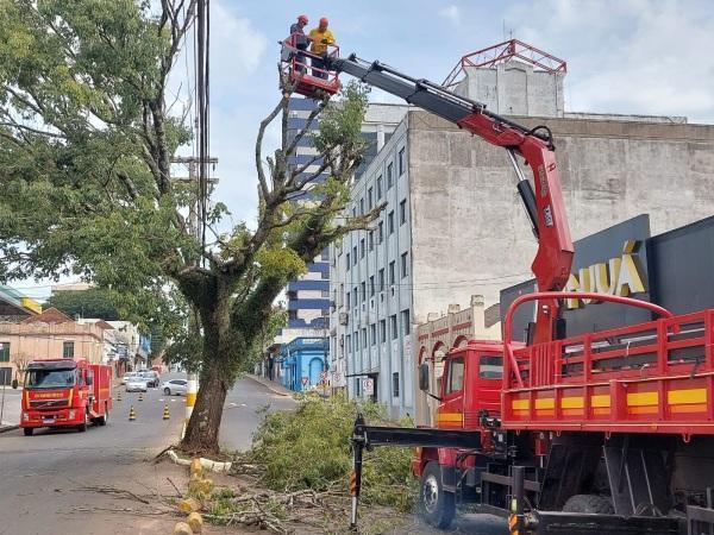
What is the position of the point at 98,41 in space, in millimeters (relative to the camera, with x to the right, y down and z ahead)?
(-4731, -4143, 14148)

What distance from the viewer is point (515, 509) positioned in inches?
258

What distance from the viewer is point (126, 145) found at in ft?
48.2

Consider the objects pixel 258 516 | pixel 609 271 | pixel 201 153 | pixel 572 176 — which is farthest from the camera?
pixel 572 176

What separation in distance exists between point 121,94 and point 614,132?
30.2m

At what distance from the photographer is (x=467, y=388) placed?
11148 mm

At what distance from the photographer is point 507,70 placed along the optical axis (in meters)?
45.2

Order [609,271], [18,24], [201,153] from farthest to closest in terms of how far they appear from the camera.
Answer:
[609,271]
[18,24]
[201,153]

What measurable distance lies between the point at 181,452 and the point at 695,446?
38.5 feet

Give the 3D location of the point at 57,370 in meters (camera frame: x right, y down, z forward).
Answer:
(-10.97, 3.77, 28.38)

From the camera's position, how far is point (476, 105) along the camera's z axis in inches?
511

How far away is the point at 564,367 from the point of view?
7.54 metres

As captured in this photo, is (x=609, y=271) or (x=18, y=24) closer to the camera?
(x=18, y=24)

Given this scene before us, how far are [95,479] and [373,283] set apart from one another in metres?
33.7

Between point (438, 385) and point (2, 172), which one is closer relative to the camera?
point (438, 385)

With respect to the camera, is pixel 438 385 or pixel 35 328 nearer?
pixel 438 385

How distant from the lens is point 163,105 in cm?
1609

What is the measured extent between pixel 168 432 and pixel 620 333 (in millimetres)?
22522

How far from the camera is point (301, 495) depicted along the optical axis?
1187 centimetres

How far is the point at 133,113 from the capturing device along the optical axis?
15180 mm

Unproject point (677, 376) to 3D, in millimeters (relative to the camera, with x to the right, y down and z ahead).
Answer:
(2395, 813, 5781)

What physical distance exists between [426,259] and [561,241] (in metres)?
27.2

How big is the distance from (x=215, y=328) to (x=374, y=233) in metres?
30.8
